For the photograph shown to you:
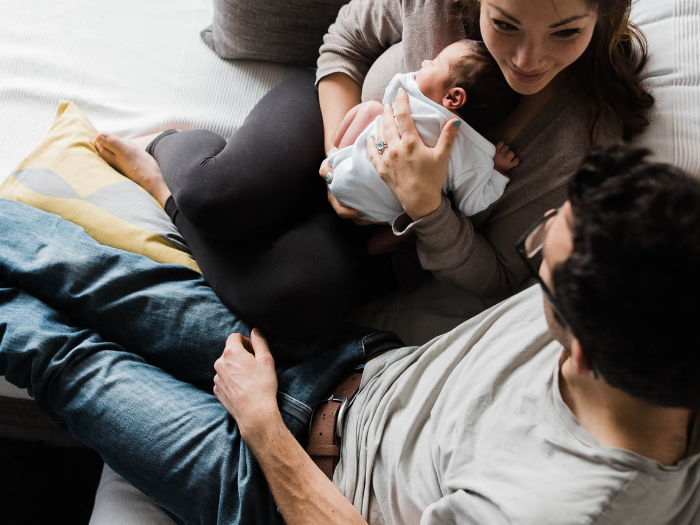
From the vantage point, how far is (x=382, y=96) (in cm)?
136

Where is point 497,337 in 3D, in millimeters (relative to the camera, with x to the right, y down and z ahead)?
(208, 108, 1087)

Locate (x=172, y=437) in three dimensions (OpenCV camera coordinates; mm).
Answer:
(-281, 275, 1144)

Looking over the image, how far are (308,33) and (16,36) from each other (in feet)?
2.27

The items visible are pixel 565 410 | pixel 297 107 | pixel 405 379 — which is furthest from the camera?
pixel 297 107

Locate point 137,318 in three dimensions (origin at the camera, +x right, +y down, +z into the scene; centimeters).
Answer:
(-37, 10, 126)

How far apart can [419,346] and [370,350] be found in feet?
0.34

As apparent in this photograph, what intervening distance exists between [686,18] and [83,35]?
49.5 inches

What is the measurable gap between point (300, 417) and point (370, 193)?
1.28ft

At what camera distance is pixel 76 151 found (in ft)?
4.79

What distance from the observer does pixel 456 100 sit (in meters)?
1.20

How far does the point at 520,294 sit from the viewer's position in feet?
3.65

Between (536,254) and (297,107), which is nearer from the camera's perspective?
(536,254)

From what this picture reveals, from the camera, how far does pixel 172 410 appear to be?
46.1 inches

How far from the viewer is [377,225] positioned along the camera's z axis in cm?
139

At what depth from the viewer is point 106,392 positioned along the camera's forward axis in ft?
3.84

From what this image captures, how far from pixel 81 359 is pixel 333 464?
45 cm

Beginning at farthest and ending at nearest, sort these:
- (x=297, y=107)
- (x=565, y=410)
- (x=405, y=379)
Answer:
(x=297, y=107) → (x=405, y=379) → (x=565, y=410)

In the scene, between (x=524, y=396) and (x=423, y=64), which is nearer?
(x=524, y=396)

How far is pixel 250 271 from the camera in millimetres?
1294

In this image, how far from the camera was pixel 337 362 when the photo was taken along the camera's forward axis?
126 cm

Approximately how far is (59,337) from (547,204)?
2.75ft

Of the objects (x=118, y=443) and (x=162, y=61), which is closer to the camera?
(x=118, y=443)
